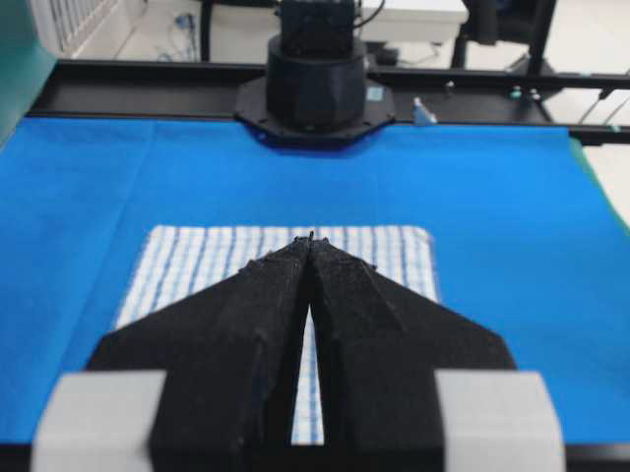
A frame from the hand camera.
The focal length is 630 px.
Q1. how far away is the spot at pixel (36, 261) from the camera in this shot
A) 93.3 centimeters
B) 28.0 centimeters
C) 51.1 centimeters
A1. C)

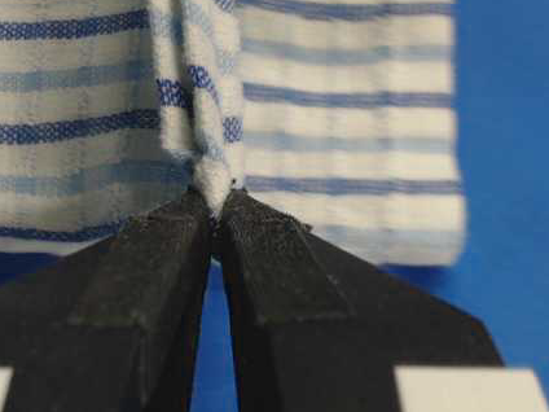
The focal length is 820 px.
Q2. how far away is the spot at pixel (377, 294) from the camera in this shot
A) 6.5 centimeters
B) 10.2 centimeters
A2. B)

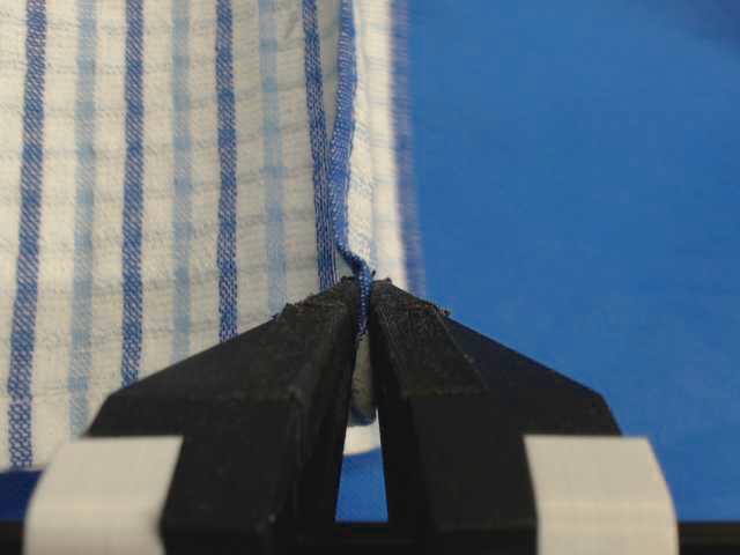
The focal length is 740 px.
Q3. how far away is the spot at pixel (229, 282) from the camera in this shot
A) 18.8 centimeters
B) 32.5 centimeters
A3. A)

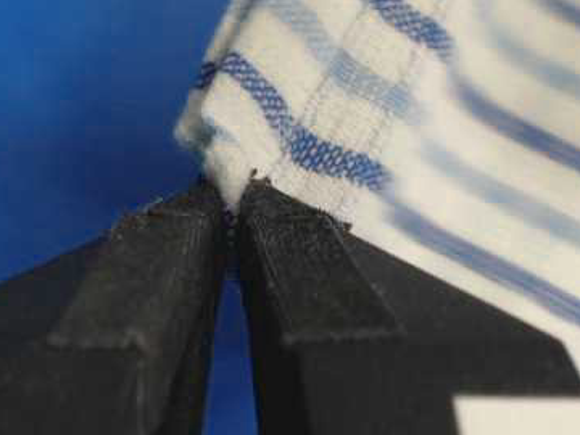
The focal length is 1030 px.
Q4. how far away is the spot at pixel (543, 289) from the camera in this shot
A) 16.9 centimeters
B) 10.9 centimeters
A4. A)

